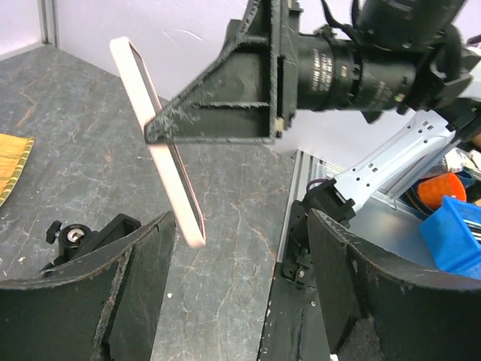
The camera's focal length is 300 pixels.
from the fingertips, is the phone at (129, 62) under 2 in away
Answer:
no
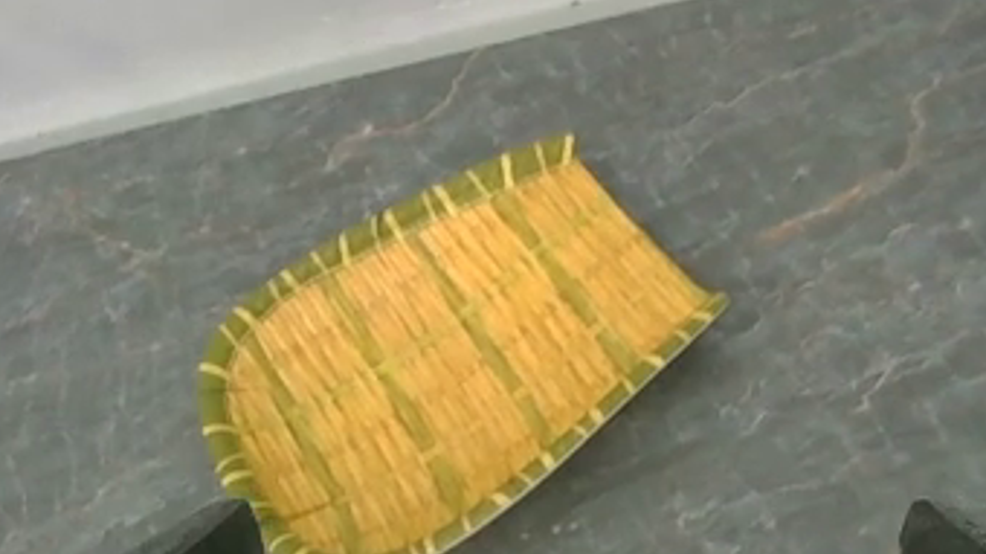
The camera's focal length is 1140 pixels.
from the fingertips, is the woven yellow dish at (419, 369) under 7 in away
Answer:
no
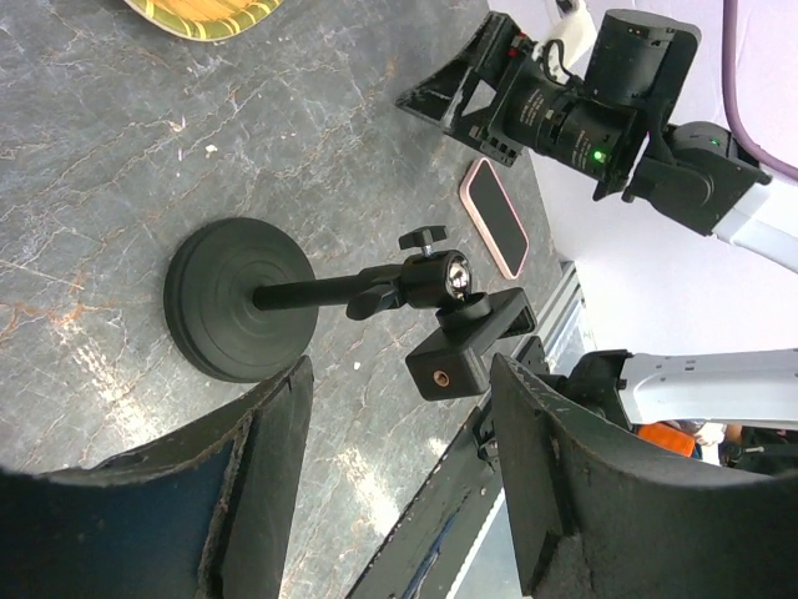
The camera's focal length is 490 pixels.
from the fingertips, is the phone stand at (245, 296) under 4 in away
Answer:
no
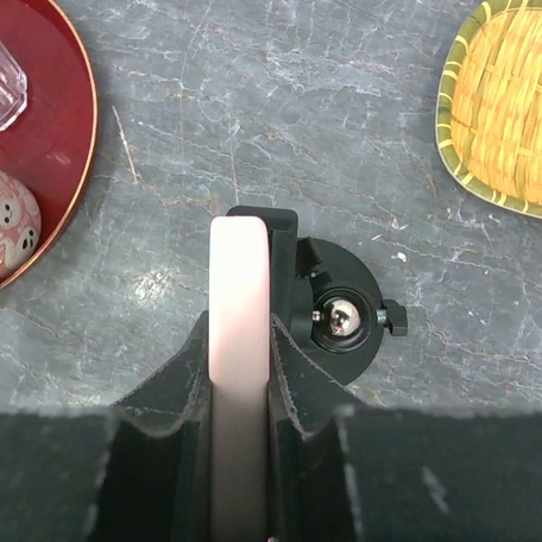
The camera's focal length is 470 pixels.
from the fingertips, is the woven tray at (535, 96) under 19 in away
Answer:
yes
